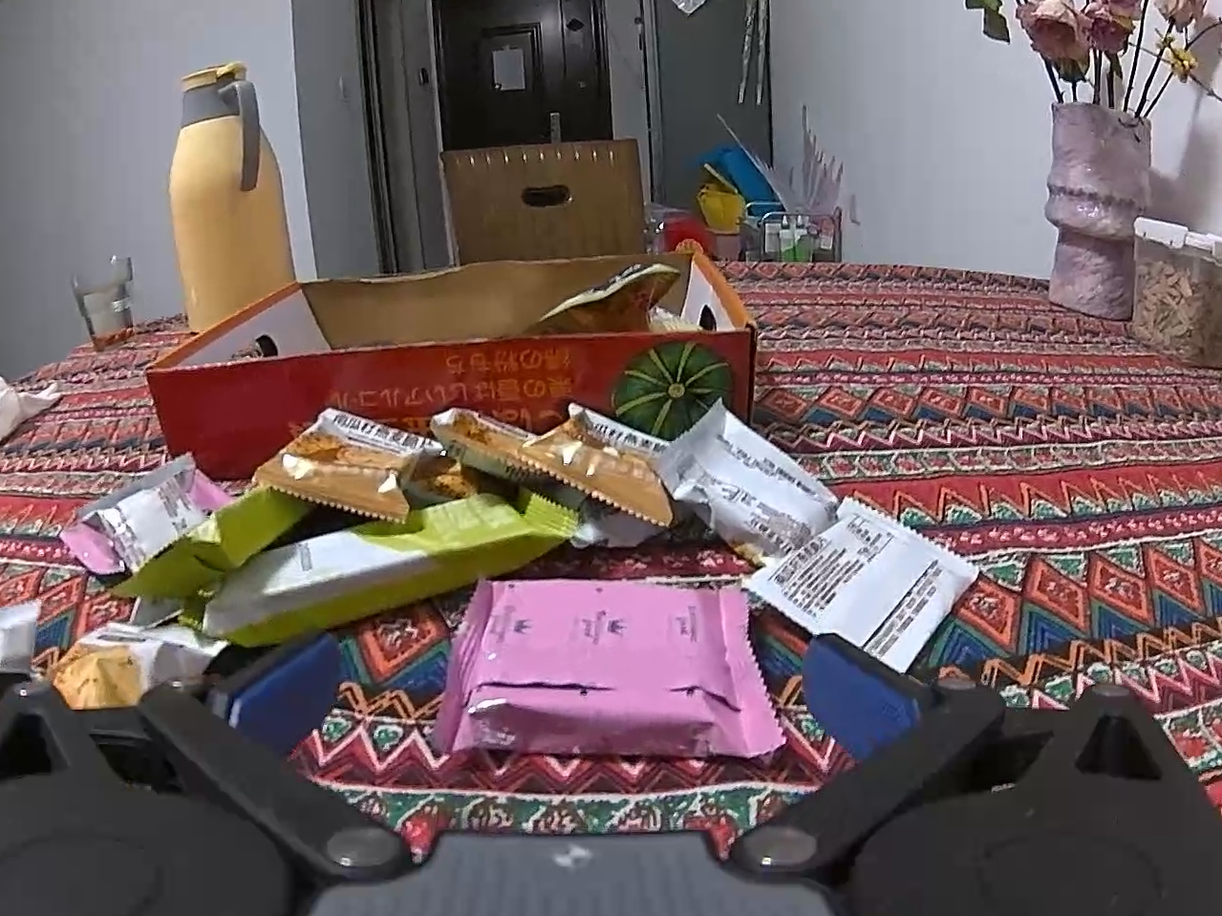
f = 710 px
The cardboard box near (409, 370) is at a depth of 335 mm.
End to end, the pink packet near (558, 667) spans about 91 mm.
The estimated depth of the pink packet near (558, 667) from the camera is 196 mm.
